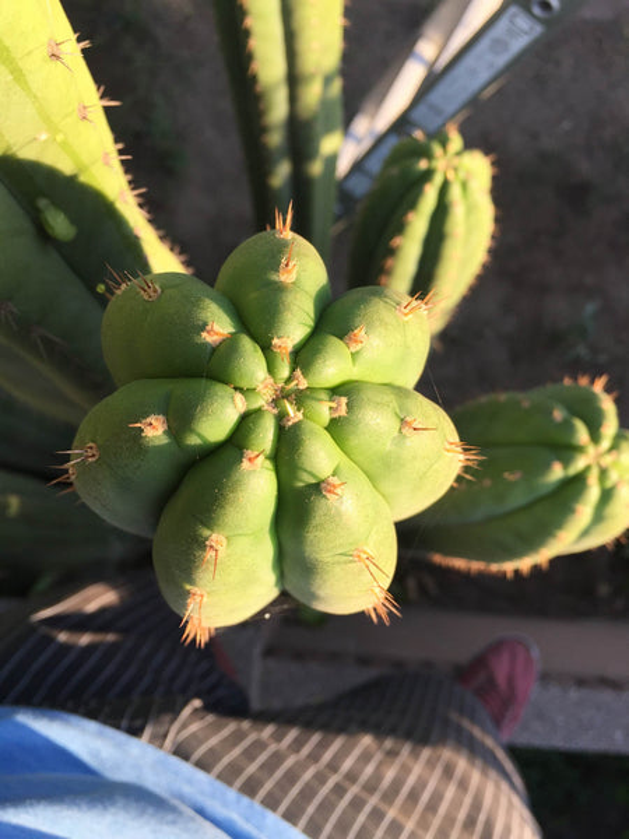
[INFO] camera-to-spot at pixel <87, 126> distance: 20.8 inches
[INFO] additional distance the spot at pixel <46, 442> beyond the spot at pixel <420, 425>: 11.3 inches
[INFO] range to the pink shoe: 38.5 inches
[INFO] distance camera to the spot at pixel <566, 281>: 42.2 inches
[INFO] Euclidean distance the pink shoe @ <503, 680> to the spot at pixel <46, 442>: 21.5 inches
